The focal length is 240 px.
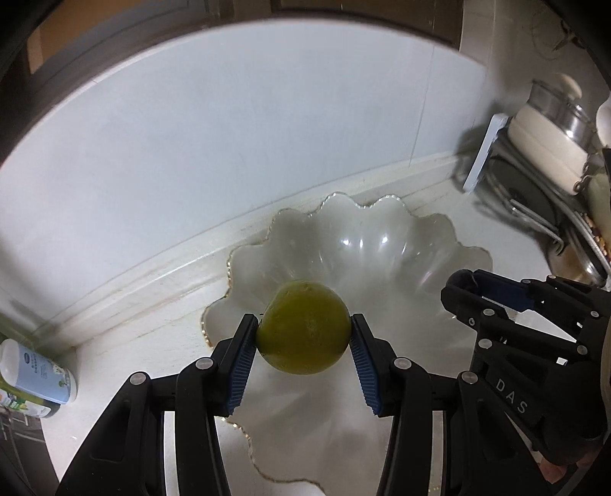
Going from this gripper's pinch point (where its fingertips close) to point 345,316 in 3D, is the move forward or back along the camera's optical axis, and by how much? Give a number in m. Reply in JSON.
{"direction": "back", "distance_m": 0.030}

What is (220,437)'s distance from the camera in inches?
6.58

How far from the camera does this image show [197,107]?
0.136 metres

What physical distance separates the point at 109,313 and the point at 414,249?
0.376 meters

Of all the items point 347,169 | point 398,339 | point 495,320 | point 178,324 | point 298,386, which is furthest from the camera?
point 347,169

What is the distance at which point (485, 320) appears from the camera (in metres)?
0.089

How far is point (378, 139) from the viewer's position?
0.250 metres

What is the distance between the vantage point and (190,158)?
0.167 meters

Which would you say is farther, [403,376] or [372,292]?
[372,292]

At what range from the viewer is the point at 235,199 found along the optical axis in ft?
0.735

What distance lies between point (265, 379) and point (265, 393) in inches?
0.52

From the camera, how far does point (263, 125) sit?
6.99 inches

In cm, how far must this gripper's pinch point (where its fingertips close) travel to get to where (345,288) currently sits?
12.7

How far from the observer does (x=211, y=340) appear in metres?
0.162

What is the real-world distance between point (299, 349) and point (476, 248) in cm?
22.2

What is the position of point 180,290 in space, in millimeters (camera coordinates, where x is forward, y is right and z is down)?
(252, -146, 37)

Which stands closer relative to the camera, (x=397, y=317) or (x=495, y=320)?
(x=495, y=320)

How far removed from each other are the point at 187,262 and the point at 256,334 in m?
0.177

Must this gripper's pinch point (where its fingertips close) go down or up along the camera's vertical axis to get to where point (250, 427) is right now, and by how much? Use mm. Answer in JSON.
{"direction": "down", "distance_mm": 87}

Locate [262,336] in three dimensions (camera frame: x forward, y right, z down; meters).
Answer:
(0.094, -0.017, 0.032)

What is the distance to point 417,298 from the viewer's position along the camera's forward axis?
0.235 m

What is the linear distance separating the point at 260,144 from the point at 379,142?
15.3cm

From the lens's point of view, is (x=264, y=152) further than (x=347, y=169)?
No

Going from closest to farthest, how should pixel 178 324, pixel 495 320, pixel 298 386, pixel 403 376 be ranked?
pixel 403 376 → pixel 495 320 → pixel 298 386 → pixel 178 324

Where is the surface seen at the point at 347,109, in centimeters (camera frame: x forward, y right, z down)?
(19.9, 4.5, -15.1)

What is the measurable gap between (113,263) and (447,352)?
362 mm

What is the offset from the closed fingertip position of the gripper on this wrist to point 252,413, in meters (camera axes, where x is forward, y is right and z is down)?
(0.019, -0.038, 0.083)
